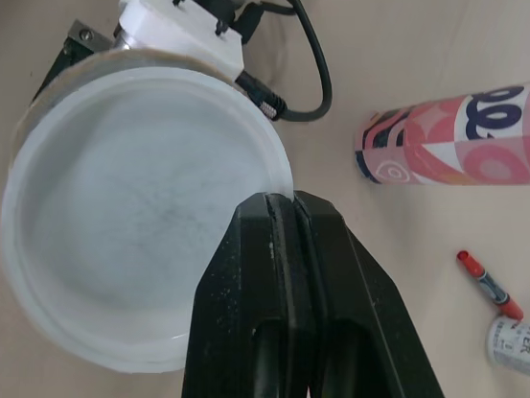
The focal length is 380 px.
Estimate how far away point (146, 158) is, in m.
0.101
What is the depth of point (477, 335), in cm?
42.9
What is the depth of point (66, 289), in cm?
9.3
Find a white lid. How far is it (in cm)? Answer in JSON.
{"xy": [130, 177], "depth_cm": 10.2}
